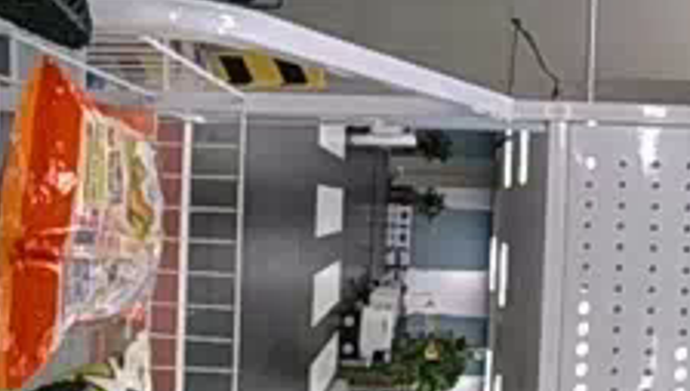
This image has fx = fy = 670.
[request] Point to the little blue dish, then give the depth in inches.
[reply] no little blue dish visible
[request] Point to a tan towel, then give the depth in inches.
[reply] not in this picture
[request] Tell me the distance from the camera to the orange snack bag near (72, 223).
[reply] 13.2 inches
